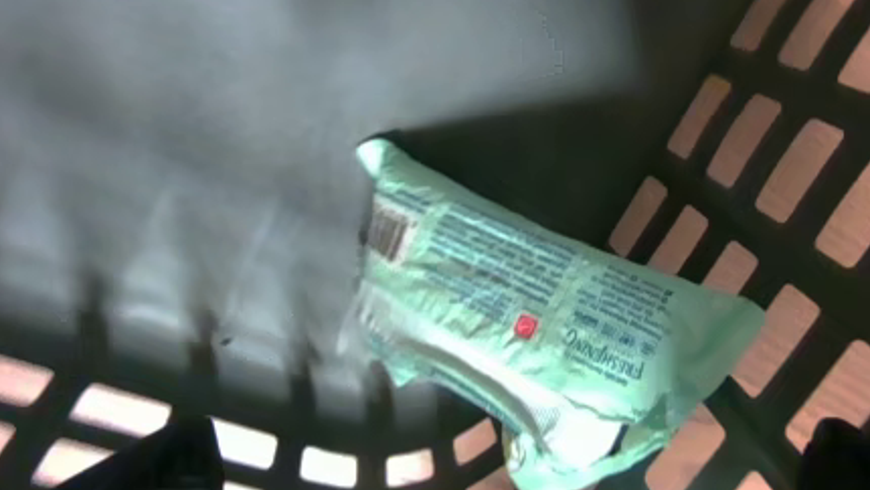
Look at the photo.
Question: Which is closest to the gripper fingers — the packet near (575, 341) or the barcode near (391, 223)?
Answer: the packet

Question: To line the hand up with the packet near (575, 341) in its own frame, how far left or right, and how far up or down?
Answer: right: 19 mm and down: 30 mm

